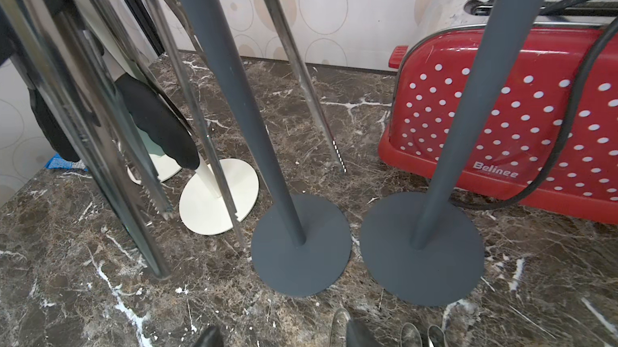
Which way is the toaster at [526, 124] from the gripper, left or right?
right
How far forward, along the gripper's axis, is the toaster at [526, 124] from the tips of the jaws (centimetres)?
19.4
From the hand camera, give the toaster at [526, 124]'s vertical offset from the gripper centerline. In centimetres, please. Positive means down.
-2.0
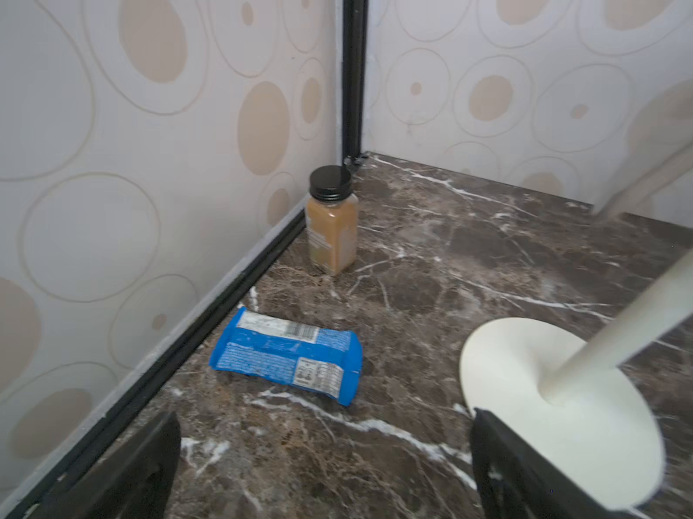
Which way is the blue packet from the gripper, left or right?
left
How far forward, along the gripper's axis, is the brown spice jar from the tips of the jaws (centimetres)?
20.7
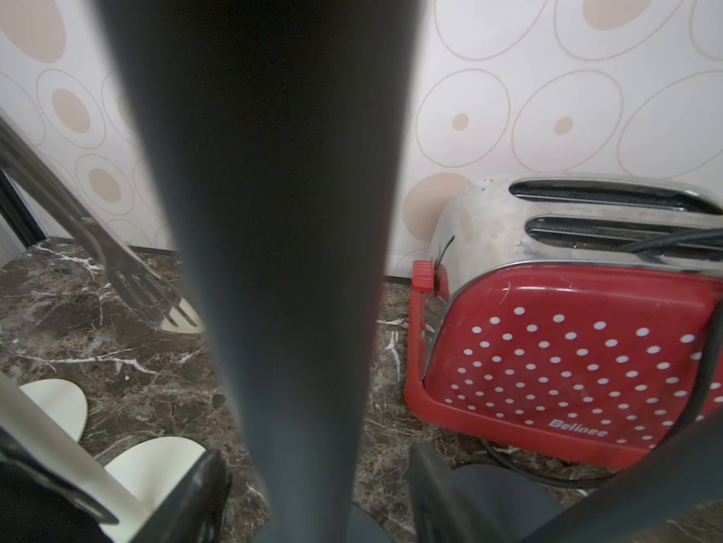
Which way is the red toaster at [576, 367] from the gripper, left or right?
right
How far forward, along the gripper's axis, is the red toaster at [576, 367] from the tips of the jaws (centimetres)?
11.9
